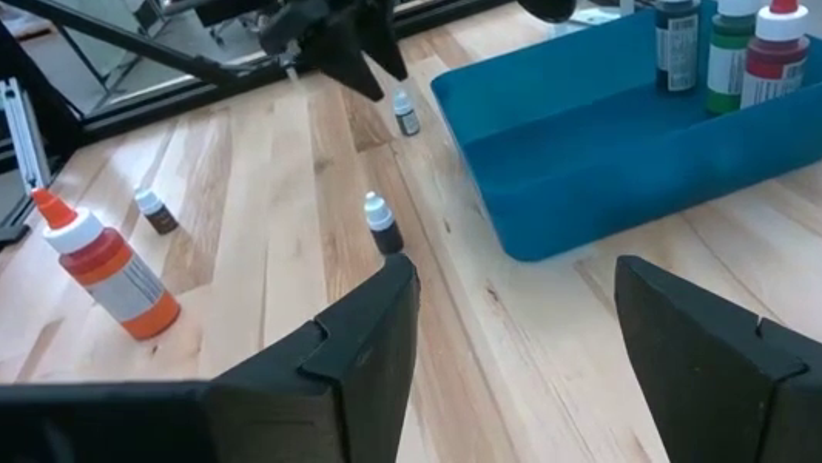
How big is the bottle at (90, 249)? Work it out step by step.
Real size ~ 11.9 cm
Edges: (32, 191), (167, 326)
Apparent size = sqrt((167 - 32)**2 + (326 - 191)**2) = 191 px
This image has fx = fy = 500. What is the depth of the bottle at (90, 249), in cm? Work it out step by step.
Depth = focal length * real size / apparent size = 500 * 11.9 / 191 = 31.2 cm
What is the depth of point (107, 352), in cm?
34.4
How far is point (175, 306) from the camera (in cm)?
35.8
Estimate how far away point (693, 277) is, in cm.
28.7
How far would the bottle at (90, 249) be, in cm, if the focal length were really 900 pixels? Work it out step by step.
Depth = focal length * real size / apparent size = 900 * 11.9 / 191 = 56.1 cm
